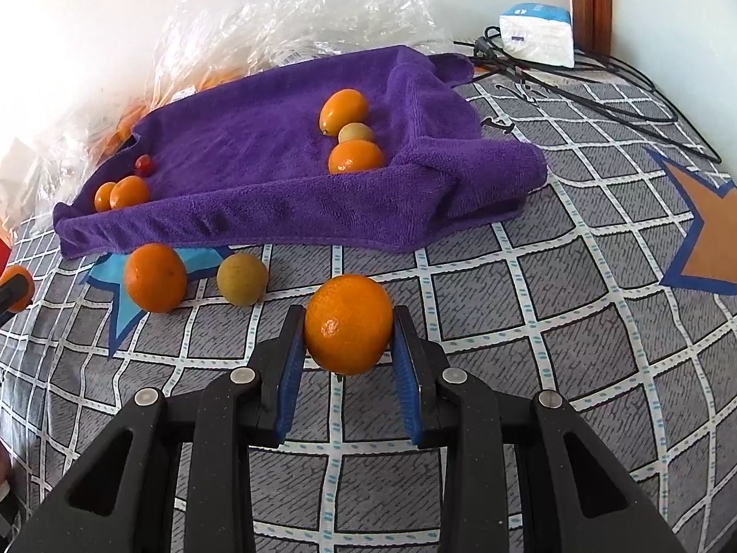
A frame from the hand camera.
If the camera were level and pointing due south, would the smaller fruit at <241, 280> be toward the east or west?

east

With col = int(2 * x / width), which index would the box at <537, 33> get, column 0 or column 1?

column 1

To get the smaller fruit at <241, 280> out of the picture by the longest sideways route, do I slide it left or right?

right

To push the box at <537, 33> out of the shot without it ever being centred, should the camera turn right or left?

left

